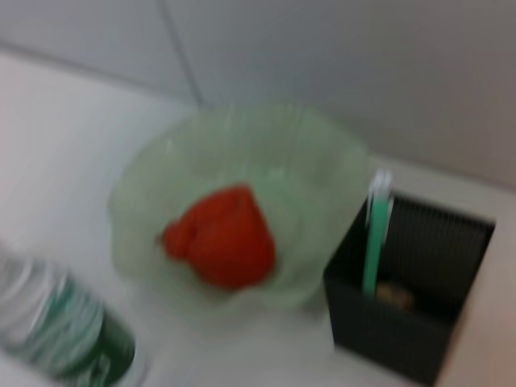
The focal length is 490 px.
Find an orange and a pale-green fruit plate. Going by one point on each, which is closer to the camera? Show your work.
Orange: pixel (222, 238), depth ~ 35.0 cm
Pale-green fruit plate: pixel (242, 146), depth ~ 45.4 cm
Comparison: 35.0 < 45.4
Answer: orange
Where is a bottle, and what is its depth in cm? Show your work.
Location: (56, 330)
Edges: (33, 365), (82, 283)
Size in pixels = sqrt((82 - 33)**2 + (365 - 283)**2) = 96 px
Physical size ~ 5.5 cm
Depth = focal length * physical size / size in pixels = 490 * 5.5 / 96 = 28.1 cm
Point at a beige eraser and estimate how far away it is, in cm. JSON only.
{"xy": [395, 296], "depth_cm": 35.5}
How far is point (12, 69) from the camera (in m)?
0.672
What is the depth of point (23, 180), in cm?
52.3
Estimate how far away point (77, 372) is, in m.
0.300
